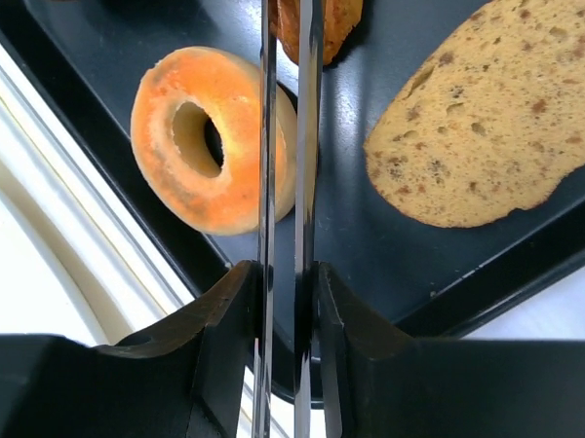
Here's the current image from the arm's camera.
How much extra distance from the camera does the surface at x=390, y=226 have compared with the surface at x=302, y=98? In centimetres, please. A rough figure will do.
6
What depth would a depth sensor at the camera report for the surface at x=279, y=285? In centimetres, please. A rough figure will do.
22
Distance of the surface at x=276, y=212 from the lens? In centimetres, please. A rough figure will do.
19
Give me the range from the camera to the surface at x=100, y=222. In centimetres, please. A rough figure will do.
25
does the surface at x=564, y=116 sit further than 29 cm away from the lens
Yes or no?
no
Say the depth of the surface at x=513, y=416. In centimetres, please. A rough figure will do.
3
what is distance between the surface at x=302, y=98 and the surface at x=390, y=226
In centimetres, please. A rough figure will do.
9
How far are the surface at x=513, y=416 and the surface at x=276, y=212 from each other? In centimetres, please. A rough figure will do.
16
